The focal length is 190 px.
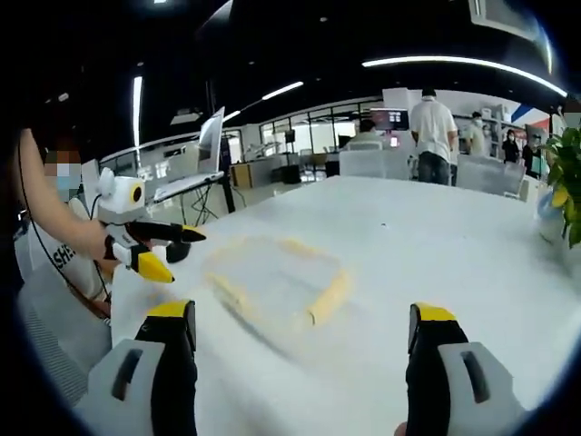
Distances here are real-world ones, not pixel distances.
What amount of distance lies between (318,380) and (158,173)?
598.3cm

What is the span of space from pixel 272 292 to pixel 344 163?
3.505ft

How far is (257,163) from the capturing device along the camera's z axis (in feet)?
15.999

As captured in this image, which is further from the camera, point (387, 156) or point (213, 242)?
point (387, 156)

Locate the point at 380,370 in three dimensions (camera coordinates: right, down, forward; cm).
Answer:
(8.1, 14.6, 13.3)

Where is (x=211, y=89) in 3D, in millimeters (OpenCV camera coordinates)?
(-369, -565, 626)

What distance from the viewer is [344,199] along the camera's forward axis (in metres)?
0.659

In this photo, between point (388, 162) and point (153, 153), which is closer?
point (388, 162)

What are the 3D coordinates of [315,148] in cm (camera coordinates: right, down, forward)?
(52.7, -215.2, 544.1)

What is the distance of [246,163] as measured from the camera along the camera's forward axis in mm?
4784

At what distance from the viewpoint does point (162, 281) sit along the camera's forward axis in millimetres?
159

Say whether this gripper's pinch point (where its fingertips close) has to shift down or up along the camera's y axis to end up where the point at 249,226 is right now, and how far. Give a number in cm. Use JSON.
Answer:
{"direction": "up", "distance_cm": 3.9}

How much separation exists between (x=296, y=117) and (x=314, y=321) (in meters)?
6.049

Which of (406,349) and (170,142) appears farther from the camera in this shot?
(170,142)

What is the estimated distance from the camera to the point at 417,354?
0.059 m

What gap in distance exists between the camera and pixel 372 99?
4511mm

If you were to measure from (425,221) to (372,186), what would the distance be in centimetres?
41.2

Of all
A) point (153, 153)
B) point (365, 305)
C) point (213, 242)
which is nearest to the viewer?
point (365, 305)

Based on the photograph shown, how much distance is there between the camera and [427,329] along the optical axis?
6.6cm

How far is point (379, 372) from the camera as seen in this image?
0.427 ft

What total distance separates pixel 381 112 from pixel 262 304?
11.306 feet

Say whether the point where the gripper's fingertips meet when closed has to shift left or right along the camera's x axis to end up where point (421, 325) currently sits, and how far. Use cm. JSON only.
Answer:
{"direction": "right", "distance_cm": 5.0}

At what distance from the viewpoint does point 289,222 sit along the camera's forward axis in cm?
52.1

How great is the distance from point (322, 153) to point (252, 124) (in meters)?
2.382

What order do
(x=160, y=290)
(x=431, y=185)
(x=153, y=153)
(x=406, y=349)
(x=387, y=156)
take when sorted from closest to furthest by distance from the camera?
(x=406, y=349)
(x=160, y=290)
(x=431, y=185)
(x=387, y=156)
(x=153, y=153)

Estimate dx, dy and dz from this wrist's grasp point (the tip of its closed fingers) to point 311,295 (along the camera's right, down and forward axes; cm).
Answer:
(0.8, 4.9, 12.6)

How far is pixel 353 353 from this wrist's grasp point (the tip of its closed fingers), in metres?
0.100
